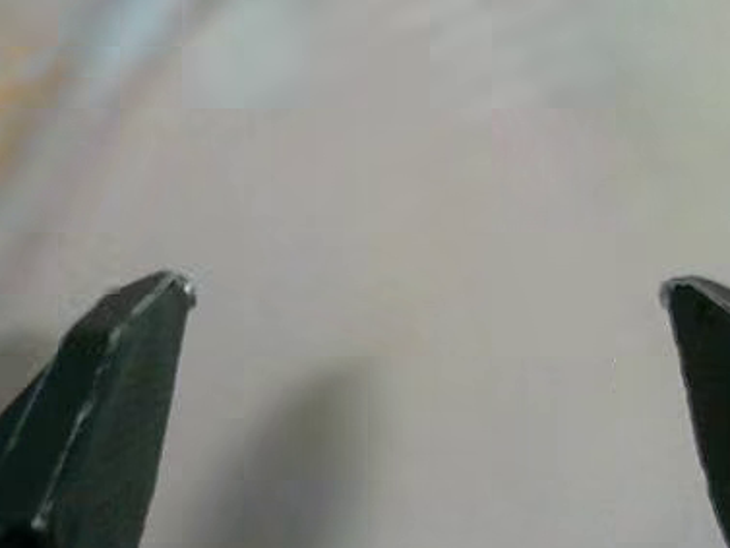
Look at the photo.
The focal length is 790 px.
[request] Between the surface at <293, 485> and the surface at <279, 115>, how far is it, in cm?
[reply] 7.1 centimetres
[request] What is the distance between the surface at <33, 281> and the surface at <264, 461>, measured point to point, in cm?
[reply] 4.9 centimetres
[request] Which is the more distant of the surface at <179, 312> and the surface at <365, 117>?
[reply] the surface at <365, 117>
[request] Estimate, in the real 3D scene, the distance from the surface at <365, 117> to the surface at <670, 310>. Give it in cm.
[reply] 8.0 centimetres
